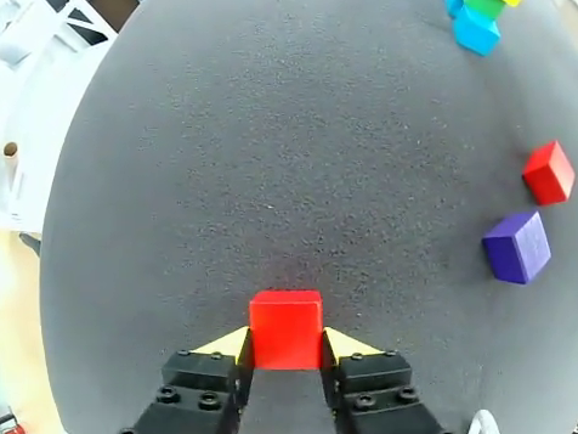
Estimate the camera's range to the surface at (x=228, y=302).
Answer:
Maybe 12.8 cm.
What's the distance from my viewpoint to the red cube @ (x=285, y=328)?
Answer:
9.3 cm from the camera.
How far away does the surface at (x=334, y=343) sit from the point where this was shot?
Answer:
Close to 8.7 cm.
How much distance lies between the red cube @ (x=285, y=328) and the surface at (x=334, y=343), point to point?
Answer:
They're about 2.0 cm apart.
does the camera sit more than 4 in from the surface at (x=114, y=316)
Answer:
yep
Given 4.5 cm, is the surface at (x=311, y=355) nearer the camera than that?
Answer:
nope
